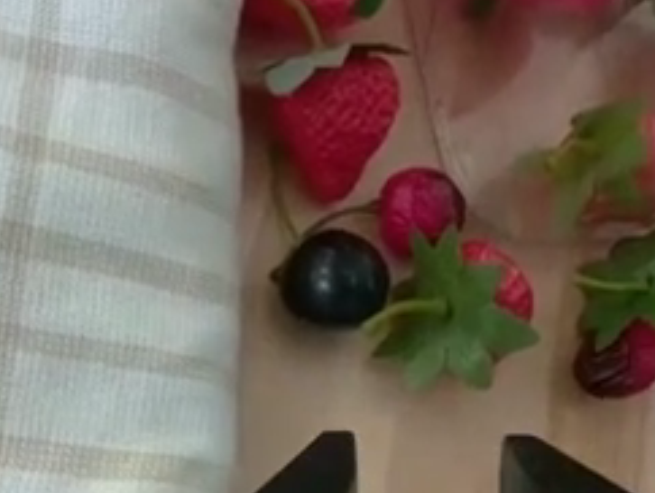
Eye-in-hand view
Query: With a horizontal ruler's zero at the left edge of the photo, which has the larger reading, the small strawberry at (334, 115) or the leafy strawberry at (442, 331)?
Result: the leafy strawberry
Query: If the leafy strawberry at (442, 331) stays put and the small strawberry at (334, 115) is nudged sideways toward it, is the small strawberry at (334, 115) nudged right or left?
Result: right
